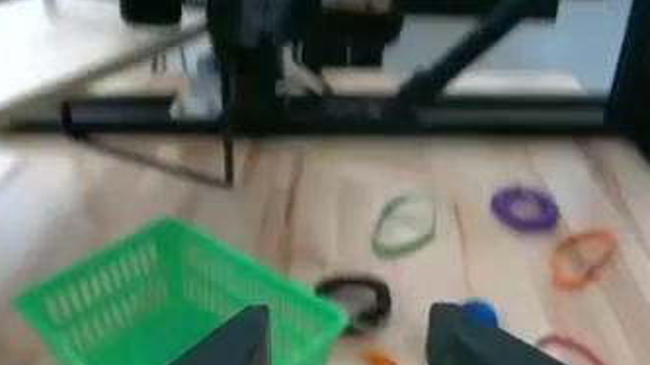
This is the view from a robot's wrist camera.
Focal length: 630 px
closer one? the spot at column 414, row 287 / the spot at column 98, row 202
the spot at column 414, row 287
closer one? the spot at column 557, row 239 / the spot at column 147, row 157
the spot at column 557, row 239
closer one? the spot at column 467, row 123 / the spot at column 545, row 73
the spot at column 467, row 123
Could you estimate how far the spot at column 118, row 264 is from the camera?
37.3 cm
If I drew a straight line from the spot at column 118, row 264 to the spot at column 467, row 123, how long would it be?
37.6 cm
